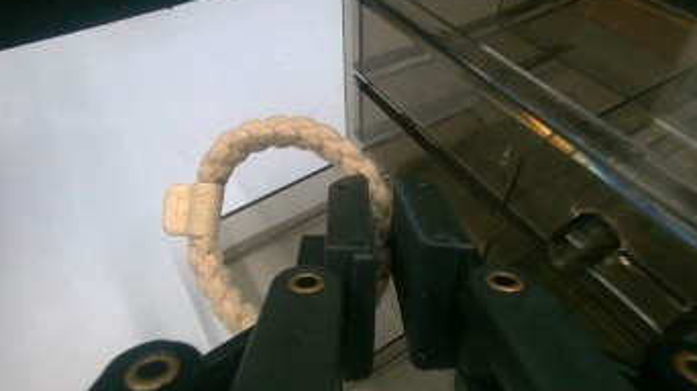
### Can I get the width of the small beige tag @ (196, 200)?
about 1.2 cm

